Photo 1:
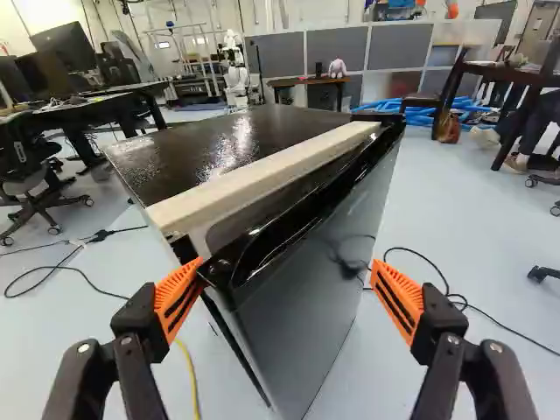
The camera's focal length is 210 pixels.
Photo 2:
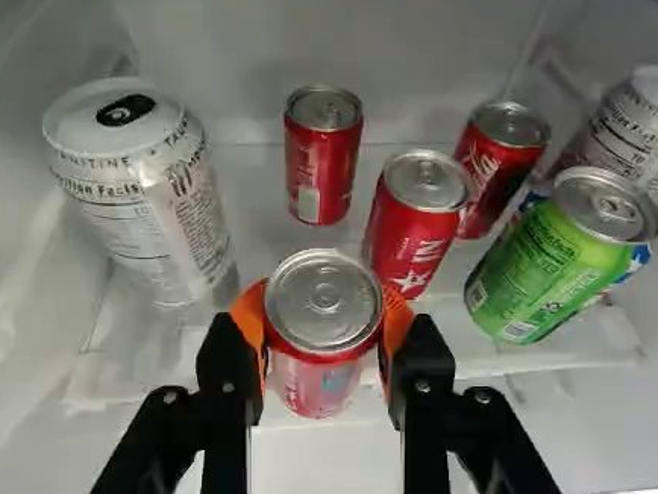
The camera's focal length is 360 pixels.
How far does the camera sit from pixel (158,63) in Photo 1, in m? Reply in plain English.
The camera is 5.03 m from pixel (158,63) in Photo 1.
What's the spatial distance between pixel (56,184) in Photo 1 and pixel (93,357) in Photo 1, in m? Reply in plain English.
Around 3.04 m.
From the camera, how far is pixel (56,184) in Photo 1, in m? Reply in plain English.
The depth is 2.07 m.
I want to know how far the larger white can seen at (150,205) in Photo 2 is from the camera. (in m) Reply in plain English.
I'd say 0.15 m.
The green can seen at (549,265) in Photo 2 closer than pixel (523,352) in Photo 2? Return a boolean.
true
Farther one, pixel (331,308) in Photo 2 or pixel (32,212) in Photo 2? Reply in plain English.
Pixel (32,212) in Photo 2 lies farther out.
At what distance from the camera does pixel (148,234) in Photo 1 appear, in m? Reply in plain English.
Maybe 1.46 m.
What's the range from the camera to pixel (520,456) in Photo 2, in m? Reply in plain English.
Maybe 0.10 m.
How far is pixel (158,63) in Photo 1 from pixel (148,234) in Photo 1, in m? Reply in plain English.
Estimated: 5.74 m.
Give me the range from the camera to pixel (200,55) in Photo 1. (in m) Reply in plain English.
I'd say 5.05 m.
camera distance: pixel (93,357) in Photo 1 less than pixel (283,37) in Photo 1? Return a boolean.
true
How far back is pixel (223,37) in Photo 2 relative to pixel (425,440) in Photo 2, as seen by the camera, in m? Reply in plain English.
0.21 m behind.
